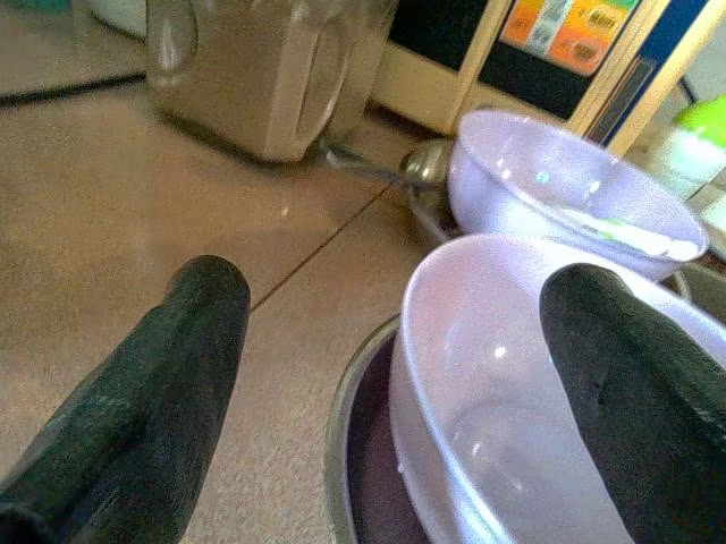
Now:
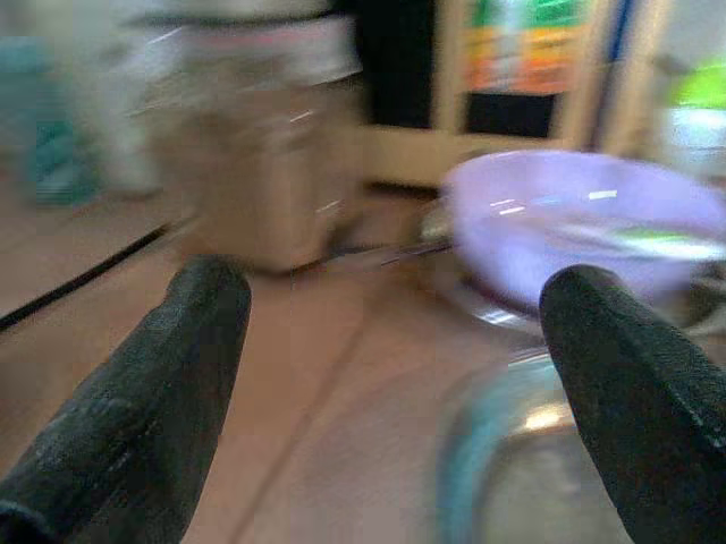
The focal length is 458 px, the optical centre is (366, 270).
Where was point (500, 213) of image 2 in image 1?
[497, 171]
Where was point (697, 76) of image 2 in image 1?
[708, 105]
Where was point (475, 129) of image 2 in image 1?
[495, 83]
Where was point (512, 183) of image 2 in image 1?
[515, 146]
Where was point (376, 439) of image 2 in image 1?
[324, 344]
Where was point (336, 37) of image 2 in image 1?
out of view
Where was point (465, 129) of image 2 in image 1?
[485, 79]
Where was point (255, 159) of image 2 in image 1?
[275, 26]
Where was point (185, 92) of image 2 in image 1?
out of view
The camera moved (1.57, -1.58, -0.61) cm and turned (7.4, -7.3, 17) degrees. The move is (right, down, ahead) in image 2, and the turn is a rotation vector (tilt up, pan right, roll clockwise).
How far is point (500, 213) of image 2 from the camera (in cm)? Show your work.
Same point in image 1: (497, 171)
Lens distortion: small
Corrected for the turn = (497, 171) rotated by (-7.4, 7.3, -17) degrees = (531, 185)
Shift in x = 531 − 500 = 31 px
Pixels from centre = 531 − 366 = 165 px
Depth = (focal length × move right − pixels from centre × move ahead) ÷ shift = (458 × 1.57 − 165 × (-0.61)) ÷ 31 = (719.06 − (-100.65)) ÷ 31 = 819.71 ÷ 31 = 26.4 cm
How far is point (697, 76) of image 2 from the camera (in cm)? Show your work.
Same point in image 1: (708, 105)
Lens distortion: small
Corrected for the turn = (708, 105) rotated by (-7.4, 7.3, -17) degrees = (725, 51)
Shift in x = 725 − 697 = 28 px
Pixels from centre = 725 − 366 = 359 px
Depth = (focal length × move right − pixels from centre × move ahead) ÷ shift = (458 × 1.57 − 359 × (-0.61)) ÷ 28 = (719.06 − (-218.99)) ÷ 28 = 938.05 ÷ 28 = 33.5 cm
